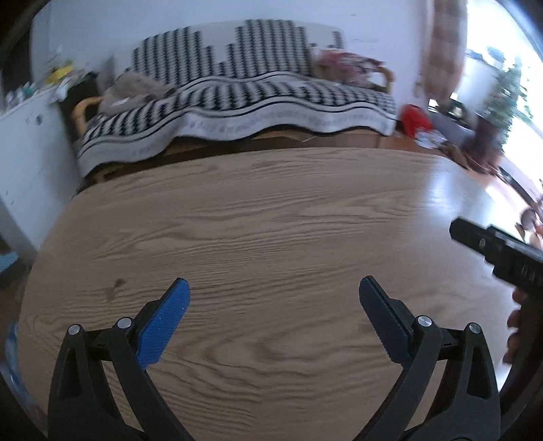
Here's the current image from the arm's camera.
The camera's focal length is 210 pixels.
What's the 3D distance the spot at pixel 243,202 to the spot at pixel 436,181? Measure in millimetres. Answer in a sentence. The spot at pixel 436,181 lies at a distance from the spot at pixel 243,202 of about 452 millimeters.
How far is the spot at pixel 237,326 away from the spot at pixel 251,341? Measure in millimetres. Answer in a sentence. A string stretched from the spot at pixel 237,326 to the spot at pixel 251,341 would measure 22 millimeters.
Depth reading at the spot at pixel 436,181? Measure in millimetres. Answer in a sentence. The camera sees the spot at pixel 436,181 at a depth of 385 millimeters.
Camera distance of the spot at pixel 243,202? Measure in millimetres. Answer in a sentence. Relative to the camera, the spot at pixel 243,202 sits at a depth of 323 millimeters.
Does the spot at pixel 308,393 appear closer to the camera than the spot at pixel 237,326 in this picture? Yes or no? Yes.
Depth to the spot at pixel 331,310, please. Measure in millimetres. Tell me briefly. The depth of the spot at pixel 331,310 is 203 millimeters.
